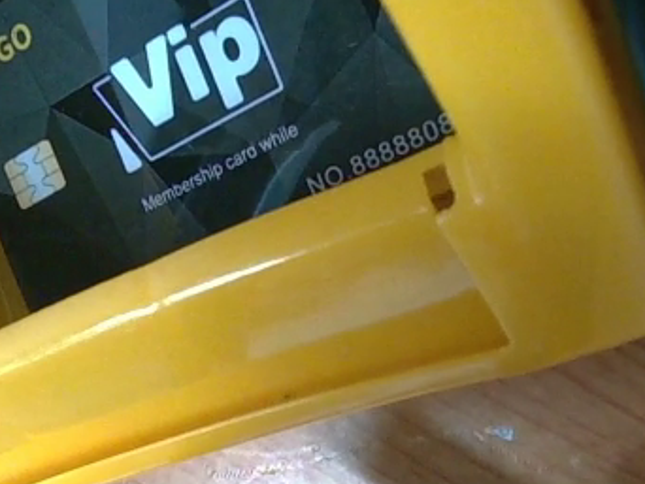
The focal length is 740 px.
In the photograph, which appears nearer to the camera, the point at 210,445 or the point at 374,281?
the point at 374,281

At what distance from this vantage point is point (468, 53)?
0.05m

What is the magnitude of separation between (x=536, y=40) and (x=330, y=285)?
0.093 feet

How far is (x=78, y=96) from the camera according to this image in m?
0.12

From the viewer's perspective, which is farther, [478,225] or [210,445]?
[210,445]

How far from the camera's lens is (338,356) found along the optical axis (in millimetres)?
71

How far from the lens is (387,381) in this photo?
7.2 centimetres

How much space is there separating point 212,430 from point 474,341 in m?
0.03

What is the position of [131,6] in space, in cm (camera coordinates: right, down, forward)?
(-2.9, -3.5, 11.6)

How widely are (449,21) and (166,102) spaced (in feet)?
0.25

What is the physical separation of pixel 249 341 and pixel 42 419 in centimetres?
3.0

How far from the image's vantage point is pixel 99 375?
0.254 feet

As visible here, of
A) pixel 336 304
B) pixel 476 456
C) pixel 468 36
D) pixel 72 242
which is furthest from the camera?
pixel 72 242

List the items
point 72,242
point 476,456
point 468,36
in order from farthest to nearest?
point 72,242 > point 476,456 > point 468,36

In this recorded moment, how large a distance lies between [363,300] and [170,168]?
0.06 m

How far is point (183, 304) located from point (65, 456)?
35 mm

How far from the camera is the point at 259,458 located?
0.12 meters

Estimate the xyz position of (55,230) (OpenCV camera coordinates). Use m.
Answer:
(-0.045, -0.002, 0.126)

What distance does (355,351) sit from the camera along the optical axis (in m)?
0.07

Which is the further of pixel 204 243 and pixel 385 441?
pixel 385 441

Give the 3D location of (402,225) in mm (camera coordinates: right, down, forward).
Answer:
(7, -1, 60)

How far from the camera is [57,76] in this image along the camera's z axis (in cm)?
12.3

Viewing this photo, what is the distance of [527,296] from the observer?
59mm
